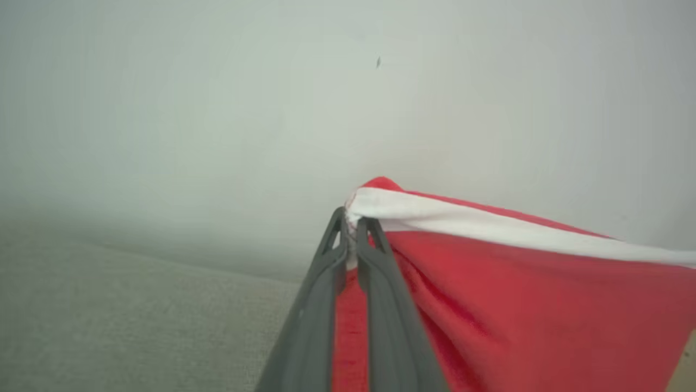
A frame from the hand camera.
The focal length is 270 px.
**Is the surface at (583, 111) nearer the camera than the surface at (350, 51), or is it the reverse? Answer in JSON.**
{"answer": "surface at (350, 51)"}

**distance from camera to the surface at (207, 61), in inches? Round it. Answer in JSON.**
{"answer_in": 10}

**I'm trying to figure out if the surface at (94, 80) or the surface at (95, 347) is closer to the camera. Which? Answer in JSON.**
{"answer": "surface at (95, 347)"}

